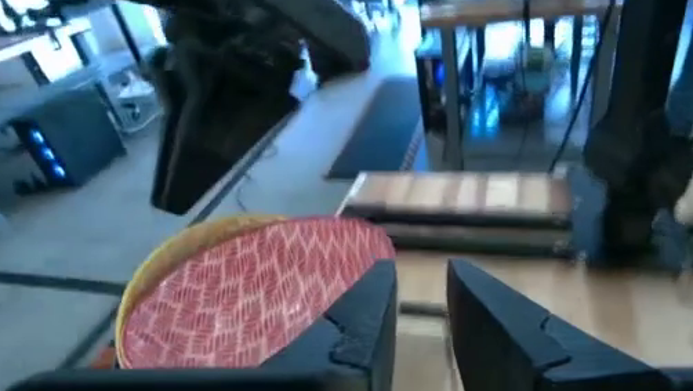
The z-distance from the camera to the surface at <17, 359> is 1.669 meters.
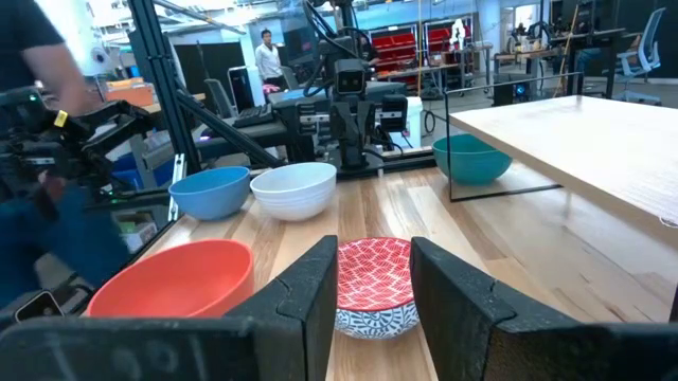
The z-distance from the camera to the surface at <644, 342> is 0.034 meters.
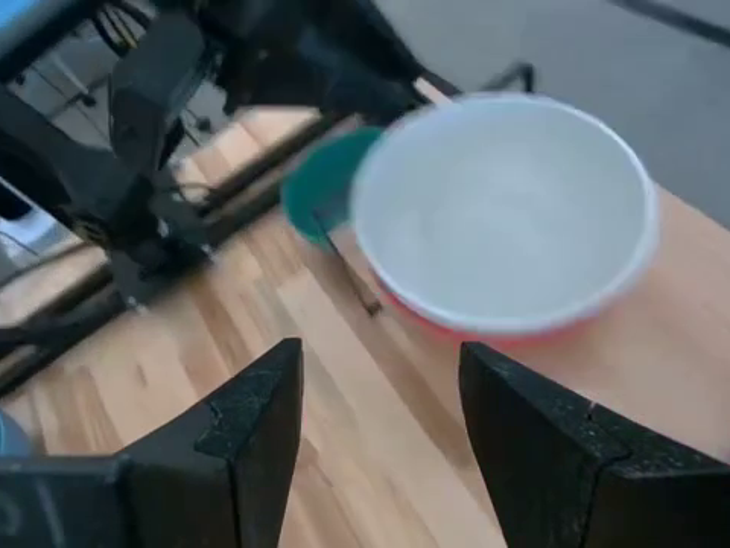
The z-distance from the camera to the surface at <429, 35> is 2.001 meters.
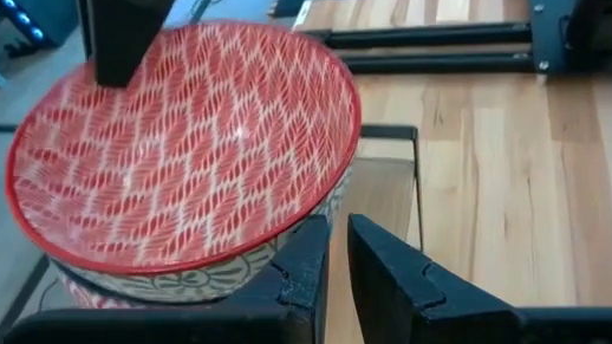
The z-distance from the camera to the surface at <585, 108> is 0.419 meters.
